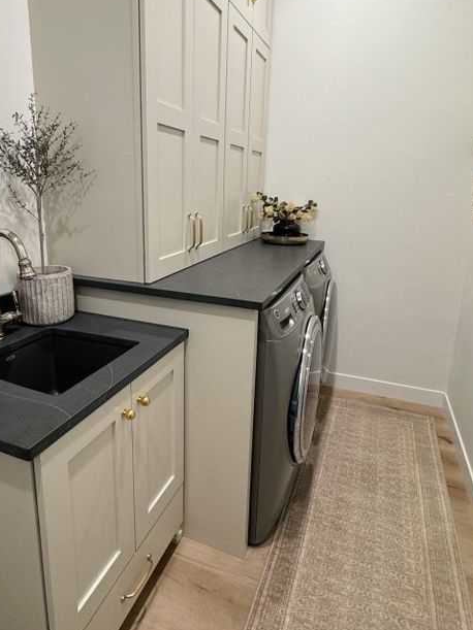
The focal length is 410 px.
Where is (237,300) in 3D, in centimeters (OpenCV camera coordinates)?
(0, -5, 126)

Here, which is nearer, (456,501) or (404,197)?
(456,501)

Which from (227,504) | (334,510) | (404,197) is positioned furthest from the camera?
(404,197)

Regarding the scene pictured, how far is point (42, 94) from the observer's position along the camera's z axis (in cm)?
131

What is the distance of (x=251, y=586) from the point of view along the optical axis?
4.88ft

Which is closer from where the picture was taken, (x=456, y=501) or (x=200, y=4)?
(x=200, y=4)

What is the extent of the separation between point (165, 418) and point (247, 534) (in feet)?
1.87

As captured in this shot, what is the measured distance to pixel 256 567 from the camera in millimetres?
1558

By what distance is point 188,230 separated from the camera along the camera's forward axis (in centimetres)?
164

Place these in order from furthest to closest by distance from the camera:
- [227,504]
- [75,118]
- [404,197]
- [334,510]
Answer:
[404,197], [334,510], [227,504], [75,118]

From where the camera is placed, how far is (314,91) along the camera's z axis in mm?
2362

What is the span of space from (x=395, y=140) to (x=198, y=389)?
184 centimetres

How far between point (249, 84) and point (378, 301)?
1.48 m

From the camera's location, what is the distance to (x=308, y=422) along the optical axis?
175 cm

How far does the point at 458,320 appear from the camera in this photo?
2.47m

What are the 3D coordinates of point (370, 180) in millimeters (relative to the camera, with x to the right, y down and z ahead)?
(781, -808, 2411)

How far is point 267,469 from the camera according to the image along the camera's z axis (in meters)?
1.51

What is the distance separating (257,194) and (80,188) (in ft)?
4.16

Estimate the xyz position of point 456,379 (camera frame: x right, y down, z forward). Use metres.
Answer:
(1.19, 0.34, 2.38)

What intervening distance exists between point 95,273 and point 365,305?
69.5 inches

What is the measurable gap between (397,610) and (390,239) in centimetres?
178

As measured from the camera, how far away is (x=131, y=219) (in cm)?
134
